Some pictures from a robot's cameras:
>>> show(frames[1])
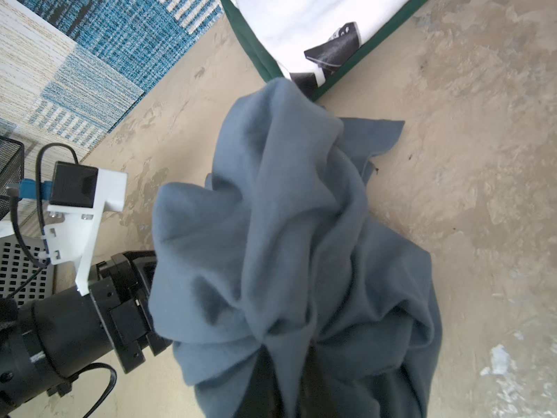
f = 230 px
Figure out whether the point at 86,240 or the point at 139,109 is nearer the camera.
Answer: The point at 86,240.
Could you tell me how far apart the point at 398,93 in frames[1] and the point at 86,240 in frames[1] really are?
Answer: 29 centimeters.
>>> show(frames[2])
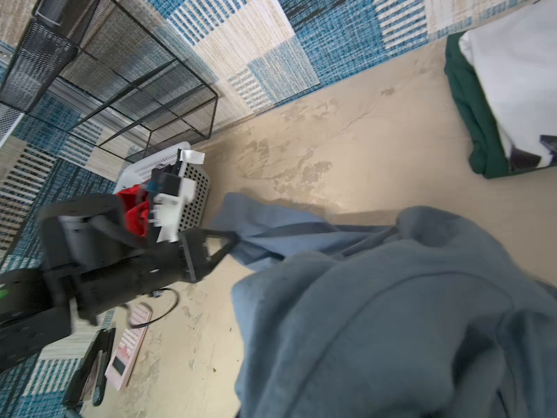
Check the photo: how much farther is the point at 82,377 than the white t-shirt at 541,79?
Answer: 31 centimeters.
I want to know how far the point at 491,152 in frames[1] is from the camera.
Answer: 17 centimeters.
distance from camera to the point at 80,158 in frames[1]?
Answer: 56 centimeters.
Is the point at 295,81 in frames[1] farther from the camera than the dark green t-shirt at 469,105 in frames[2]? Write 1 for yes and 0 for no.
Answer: 0
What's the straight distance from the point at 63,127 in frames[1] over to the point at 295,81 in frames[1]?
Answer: 53 centimeters.
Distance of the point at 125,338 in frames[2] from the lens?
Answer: 57 centimeters.
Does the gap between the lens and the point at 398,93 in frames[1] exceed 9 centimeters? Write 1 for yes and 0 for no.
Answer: 1
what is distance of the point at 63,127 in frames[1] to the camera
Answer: 49 centimeters.
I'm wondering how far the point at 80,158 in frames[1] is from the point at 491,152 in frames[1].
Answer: 73 centimeters.
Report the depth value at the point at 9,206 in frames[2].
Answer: 59 centimeters.
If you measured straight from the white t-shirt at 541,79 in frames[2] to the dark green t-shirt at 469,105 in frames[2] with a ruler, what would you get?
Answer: 6 centimeters.
